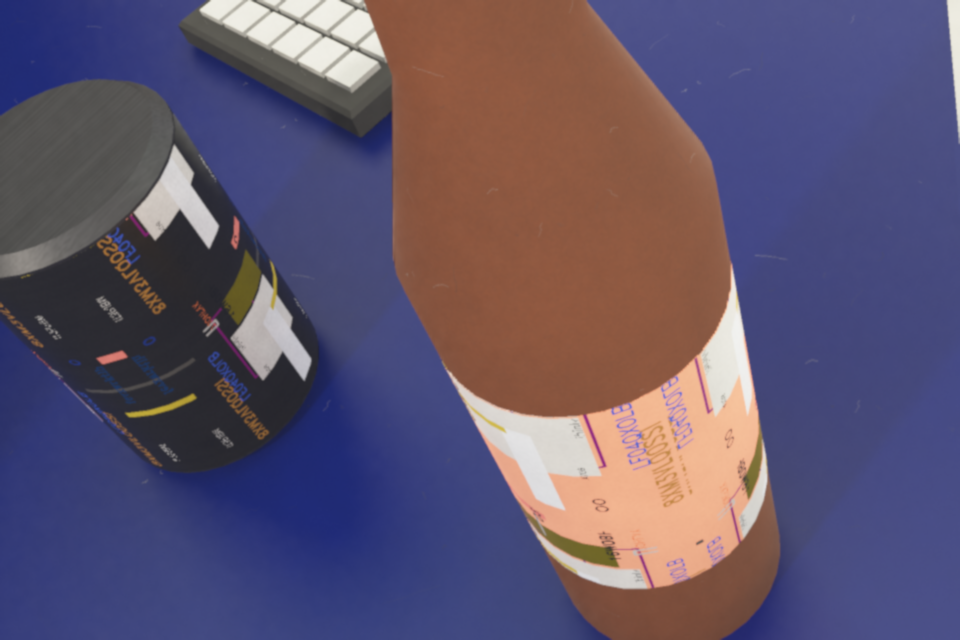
Quick one: depth of the can @ <145, 279>? Use cm. Digits only.

30.3

Please verify whether the lens is less than 20 centimeters from the point at <123, 613>.

Nope.

Tell me: the point at <139, 321> or the point at <494, 371>, which is nearer the camera?

point at <494, 371>

Could you figure out which of the point at <928, 23> and the point at <704, 591> is farther away?

point at <928, 23>

What's the depth to the point at <65, 168>? Use cm. Digits only.

30.4

Depth of the point at <50, 256> from the viewer? Use cm. Digits only.

28.7

I'd like to know the distance between the can @ <145, 279> and the point at <123, 613>. Use cm. Digits only.

11.1

